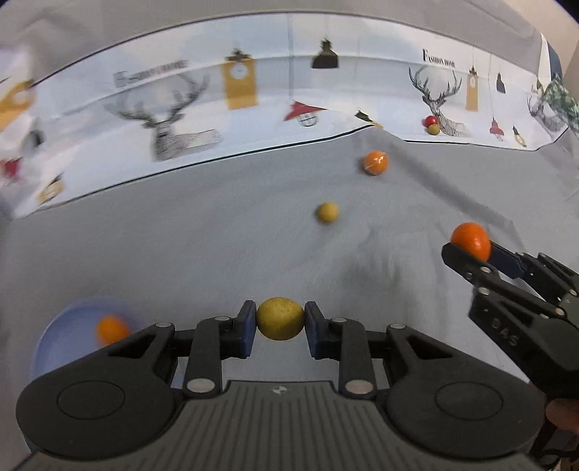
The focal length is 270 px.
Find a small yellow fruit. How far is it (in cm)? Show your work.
Pixel: (328, 212)
Opposite edges: (317, 219), (338, 206)
Size in pixels = sqrt((338 - 317)**2 + (219 - 206)**2) = 25 px
Physical size ~ 3.1 cm
Distance = focal length * physical size / size in pixels = 270 * 3.1 / 25 = 33.5 cm
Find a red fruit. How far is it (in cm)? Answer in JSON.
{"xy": [430, 120], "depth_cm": 48.5}
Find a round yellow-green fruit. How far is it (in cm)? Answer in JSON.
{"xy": [280, 318], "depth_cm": 12.7}
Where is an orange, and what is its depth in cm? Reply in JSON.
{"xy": [110, 330], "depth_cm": 22.0}
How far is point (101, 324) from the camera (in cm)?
22.2
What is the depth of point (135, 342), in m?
0.08
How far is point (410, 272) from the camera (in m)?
0.31
